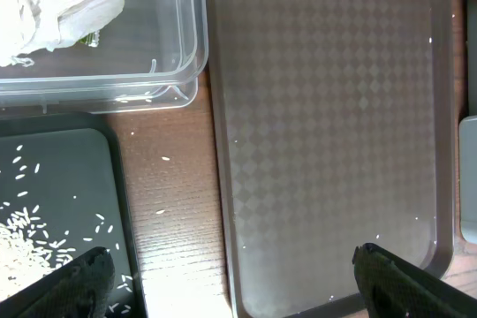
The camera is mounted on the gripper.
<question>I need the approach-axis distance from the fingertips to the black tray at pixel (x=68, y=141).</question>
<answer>5.4 inches.</answer>
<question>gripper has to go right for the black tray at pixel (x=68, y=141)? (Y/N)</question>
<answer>N</answer>
